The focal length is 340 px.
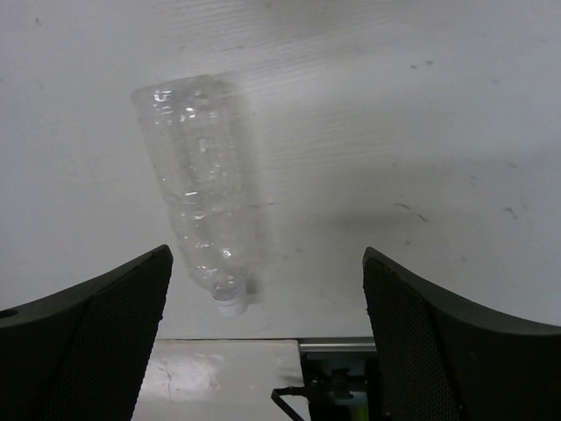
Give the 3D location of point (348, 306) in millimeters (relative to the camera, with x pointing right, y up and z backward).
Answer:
(69, -92, -347)

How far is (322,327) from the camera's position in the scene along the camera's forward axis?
363 mm

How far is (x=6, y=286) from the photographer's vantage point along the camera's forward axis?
0.42 m

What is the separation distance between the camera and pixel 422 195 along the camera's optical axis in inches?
11.44

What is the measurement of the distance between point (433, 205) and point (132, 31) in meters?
0.29

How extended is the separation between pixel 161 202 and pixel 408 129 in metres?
0.23

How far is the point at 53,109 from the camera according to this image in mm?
317

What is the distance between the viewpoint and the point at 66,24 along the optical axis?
0.28m

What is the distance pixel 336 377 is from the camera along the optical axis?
14.97 inches

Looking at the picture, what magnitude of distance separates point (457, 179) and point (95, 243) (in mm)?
363

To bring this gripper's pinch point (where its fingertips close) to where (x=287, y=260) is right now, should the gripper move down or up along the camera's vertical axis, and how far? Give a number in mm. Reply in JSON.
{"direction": "down", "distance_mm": 28}

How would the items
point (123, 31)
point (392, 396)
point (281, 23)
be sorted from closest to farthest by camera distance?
1. point (392, 396)
2. point (281, 23)
3. point (123, 31)

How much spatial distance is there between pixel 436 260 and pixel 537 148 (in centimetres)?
11.8

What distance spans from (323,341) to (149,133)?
0.27 m

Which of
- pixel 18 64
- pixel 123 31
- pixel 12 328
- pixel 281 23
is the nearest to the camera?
pixel 12 328

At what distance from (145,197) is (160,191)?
0.02 m

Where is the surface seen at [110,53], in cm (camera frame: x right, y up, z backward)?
(-14.4, 13.8, -28.7)

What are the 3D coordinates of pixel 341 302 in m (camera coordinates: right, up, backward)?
(0.061, -0.087, -0.347)

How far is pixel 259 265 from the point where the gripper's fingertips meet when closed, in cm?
19.9

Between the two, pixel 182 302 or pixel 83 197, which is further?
pixel 182 302

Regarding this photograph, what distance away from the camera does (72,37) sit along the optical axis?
28.8cm

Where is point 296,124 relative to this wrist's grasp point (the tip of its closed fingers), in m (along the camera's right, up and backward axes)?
(0.020, 0.093, -0.136)

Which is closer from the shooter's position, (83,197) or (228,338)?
(83,197)

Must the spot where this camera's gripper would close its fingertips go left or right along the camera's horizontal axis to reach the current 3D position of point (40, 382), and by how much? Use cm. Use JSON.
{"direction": "left", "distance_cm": 4.3}

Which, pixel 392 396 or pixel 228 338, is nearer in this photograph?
pixel 392 396

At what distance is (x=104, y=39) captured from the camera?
28.4cm

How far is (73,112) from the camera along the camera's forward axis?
0.32 meters
